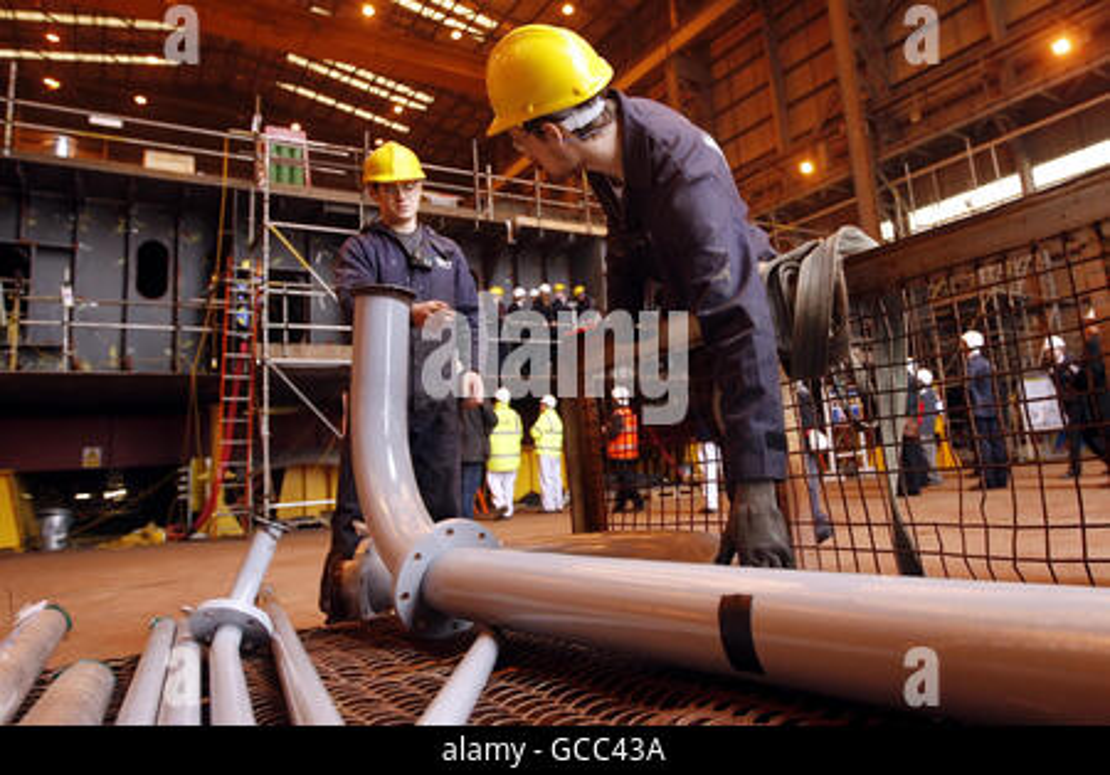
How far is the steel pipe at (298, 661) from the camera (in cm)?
92.9
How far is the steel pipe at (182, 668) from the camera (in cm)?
93.0
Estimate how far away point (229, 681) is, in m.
0.930
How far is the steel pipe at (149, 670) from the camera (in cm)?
97.1
